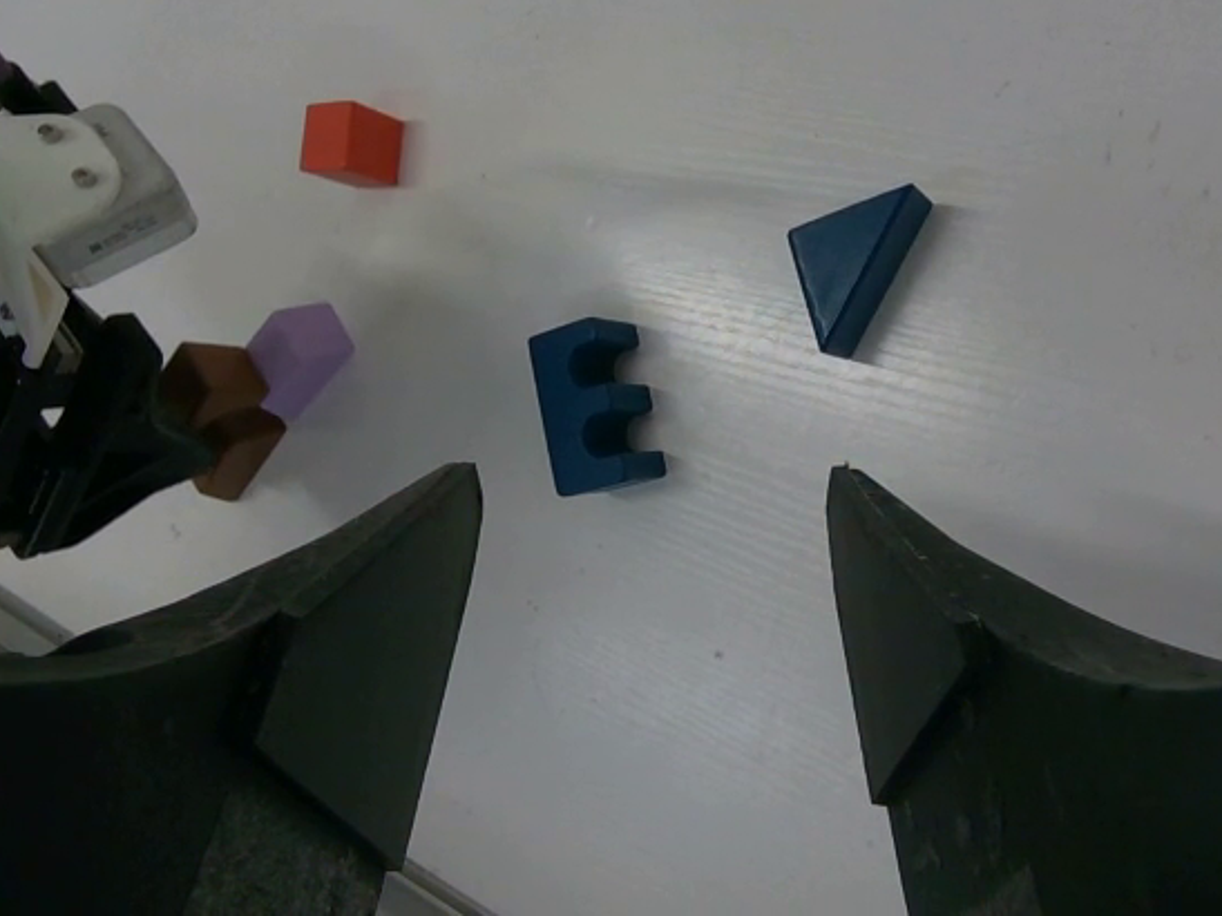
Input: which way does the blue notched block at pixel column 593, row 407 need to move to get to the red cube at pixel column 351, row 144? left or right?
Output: Left
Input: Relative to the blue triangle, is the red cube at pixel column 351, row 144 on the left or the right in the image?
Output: Left
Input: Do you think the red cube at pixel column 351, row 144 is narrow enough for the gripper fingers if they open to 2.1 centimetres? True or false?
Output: False
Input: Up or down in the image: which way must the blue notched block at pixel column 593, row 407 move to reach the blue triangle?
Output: Up
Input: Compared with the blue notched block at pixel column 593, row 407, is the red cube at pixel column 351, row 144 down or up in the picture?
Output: Up
